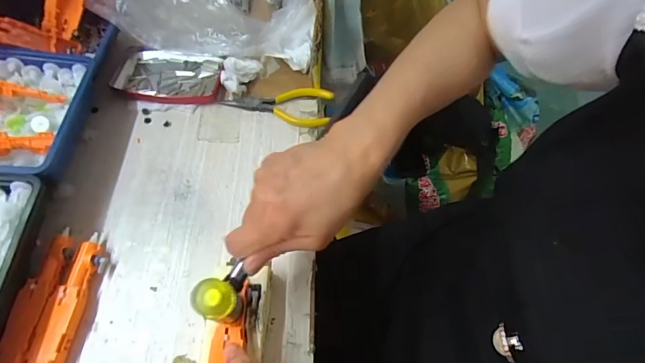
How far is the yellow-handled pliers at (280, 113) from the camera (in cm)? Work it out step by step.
Edge pixels: (223, 100), (330, 100)
True size across the line of sight ≈ 11.9 cm
Size in the image = 330 - 223 = 107 px
Focal length ≈ 380 px
Distance from the camera = focal length · true size / size in the image = 380 · 11.9 / 107 = 42.3 cm
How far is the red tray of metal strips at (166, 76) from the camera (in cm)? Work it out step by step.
Edge pixels: (111, 80), (224, 90)
True size across the line of sight ≈ 13.2 cm
Size in the image = √((224 - 111)² + (90 - 80)²) = 113 px
Distance from the camera = focal length · true size / size in the image = 380 · 13.2 / 113 = 44.4 cm
